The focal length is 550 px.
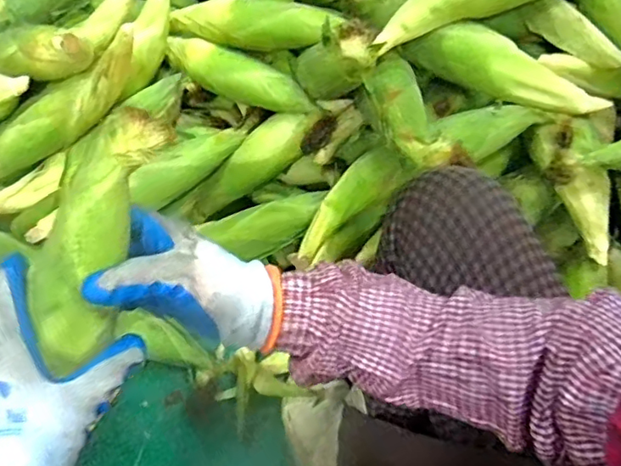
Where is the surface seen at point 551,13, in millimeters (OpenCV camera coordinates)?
(296, -277, 712)

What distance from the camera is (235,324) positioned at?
396mm

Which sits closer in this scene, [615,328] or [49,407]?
[49,407]

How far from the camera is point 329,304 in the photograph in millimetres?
410

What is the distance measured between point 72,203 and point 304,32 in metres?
0.461

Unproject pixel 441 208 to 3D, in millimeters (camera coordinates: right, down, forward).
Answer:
(118, -25, 528)

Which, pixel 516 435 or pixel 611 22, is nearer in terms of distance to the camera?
pixel 516 435

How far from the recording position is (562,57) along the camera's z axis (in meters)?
0.719

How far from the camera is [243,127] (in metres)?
0.824

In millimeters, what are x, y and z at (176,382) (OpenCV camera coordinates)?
(-203, 221, 824)

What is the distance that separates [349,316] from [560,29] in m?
0.519

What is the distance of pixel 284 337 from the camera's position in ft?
1.351

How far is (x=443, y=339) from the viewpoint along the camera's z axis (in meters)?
0.404

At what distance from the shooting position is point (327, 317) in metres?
0.408

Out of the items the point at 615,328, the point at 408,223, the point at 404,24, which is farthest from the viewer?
the point at 404,24

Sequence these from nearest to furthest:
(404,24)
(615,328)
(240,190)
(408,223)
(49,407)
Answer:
(49,407) → (615,328) → (408,223) → (404,24) → (240,190)

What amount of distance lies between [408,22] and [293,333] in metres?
0.420

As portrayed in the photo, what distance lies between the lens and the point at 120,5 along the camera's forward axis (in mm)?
724

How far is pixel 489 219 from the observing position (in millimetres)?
525

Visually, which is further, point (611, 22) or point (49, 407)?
point (611, 22)

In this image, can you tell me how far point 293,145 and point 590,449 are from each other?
0.526 meters

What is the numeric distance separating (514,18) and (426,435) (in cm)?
51.6

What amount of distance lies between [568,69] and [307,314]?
20.62 inches
